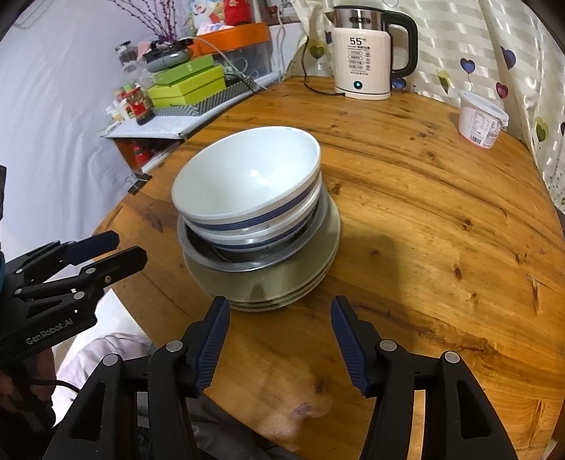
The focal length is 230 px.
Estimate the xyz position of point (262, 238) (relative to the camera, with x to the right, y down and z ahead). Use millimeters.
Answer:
(-12, 5, 141)

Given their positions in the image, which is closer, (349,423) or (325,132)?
(349,423)

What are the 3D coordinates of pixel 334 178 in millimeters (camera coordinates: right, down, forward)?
(66, -66, 282)

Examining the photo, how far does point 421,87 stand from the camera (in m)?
0.460

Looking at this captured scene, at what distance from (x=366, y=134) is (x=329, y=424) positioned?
0.392m

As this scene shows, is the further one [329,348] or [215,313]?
[329,348]

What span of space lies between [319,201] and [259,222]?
2.47 inches

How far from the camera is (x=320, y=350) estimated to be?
163 millimetres

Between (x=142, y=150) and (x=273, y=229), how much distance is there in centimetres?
107.6

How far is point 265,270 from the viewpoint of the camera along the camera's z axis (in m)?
0.177

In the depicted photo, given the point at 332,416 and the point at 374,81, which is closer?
the point at 332,416

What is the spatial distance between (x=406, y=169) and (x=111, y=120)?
1.190 metres

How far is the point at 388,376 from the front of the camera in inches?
2.24

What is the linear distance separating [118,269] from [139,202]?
251 mm

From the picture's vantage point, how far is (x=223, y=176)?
0.626ft

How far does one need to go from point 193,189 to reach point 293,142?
88 mm

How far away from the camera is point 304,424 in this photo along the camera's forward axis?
12.6cm

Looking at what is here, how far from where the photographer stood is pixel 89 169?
79.1 cm

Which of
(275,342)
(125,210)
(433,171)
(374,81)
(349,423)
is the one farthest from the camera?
(374,81)

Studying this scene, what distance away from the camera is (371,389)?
0.059 metres

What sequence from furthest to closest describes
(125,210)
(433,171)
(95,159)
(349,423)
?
(95,159) → (125,210) → (433,171) → (349,423)

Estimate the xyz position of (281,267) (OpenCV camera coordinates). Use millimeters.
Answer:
(-1, 29, 175)

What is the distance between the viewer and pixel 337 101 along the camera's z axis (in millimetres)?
445
